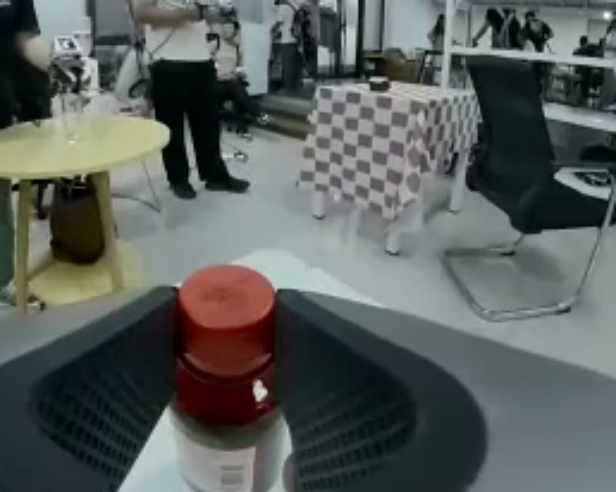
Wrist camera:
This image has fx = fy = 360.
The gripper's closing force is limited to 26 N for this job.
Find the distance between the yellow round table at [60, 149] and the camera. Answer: 0.76 m.
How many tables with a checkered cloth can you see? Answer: Just one.
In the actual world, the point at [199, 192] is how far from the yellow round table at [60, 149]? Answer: 1.60 m.
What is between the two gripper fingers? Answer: A bottle or jar with a red cap is between the gripper fingers.
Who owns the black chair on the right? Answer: The photo can't tell me that.
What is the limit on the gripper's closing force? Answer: The closing force is limited to 26 N.
